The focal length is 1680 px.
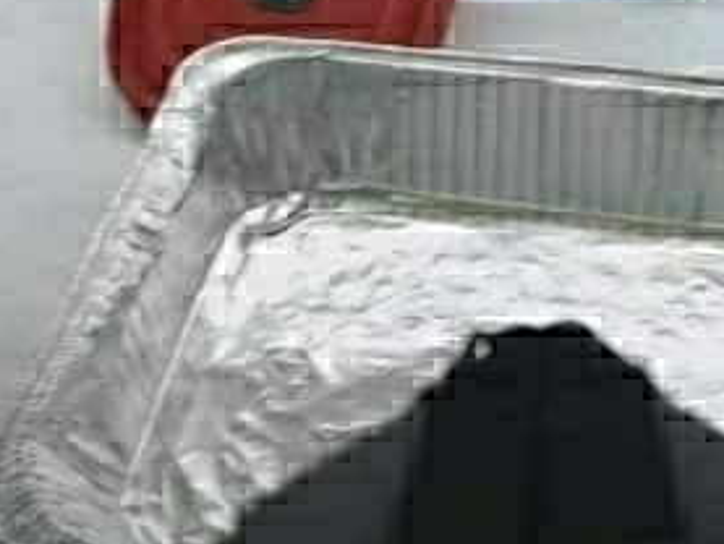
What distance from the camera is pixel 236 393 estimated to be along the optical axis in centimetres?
58.5

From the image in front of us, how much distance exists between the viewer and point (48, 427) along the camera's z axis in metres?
0.55

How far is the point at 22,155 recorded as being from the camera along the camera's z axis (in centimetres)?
68.1

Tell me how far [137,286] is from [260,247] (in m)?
0.06

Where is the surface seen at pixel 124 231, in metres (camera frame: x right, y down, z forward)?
(-0.079, -0.014, 0.584)

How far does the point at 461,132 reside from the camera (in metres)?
0.63

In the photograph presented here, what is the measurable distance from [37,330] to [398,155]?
14.4cm

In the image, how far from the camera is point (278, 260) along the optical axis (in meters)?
0.62

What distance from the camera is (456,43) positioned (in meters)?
0.69

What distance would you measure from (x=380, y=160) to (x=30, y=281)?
5.29 inches

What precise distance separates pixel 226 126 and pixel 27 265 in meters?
0.09

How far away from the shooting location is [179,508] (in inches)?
21.88

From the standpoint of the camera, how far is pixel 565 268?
0.60m

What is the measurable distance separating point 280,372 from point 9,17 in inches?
9.52

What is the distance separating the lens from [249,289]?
24.27 inches

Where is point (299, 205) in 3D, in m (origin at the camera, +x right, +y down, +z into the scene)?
(-0.023, -0.025, 0.643)

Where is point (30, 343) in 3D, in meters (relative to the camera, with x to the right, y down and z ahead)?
(-0.116, 0.025, 0.614)

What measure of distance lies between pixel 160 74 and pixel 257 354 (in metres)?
0.14
